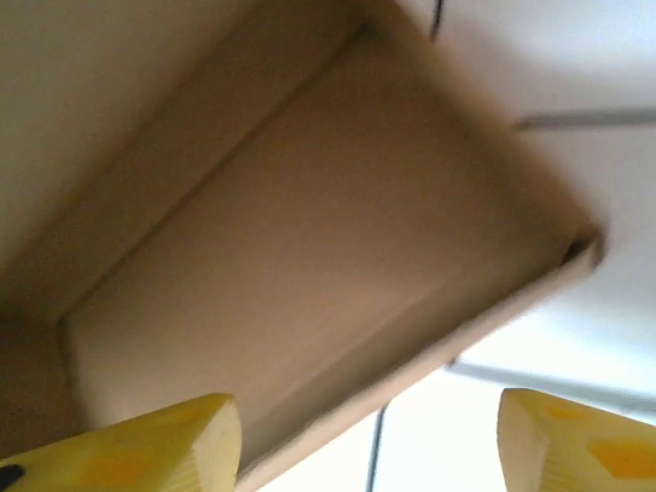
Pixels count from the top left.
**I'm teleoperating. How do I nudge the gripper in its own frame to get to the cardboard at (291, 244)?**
left 3.4 centimetres, down 3.1 centimetres, forward 13.5 centimetres

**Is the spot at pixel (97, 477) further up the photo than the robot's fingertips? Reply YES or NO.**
NO

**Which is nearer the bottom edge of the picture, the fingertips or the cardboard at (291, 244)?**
the fingertips

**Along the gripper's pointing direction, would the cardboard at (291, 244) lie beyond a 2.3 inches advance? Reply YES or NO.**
YES

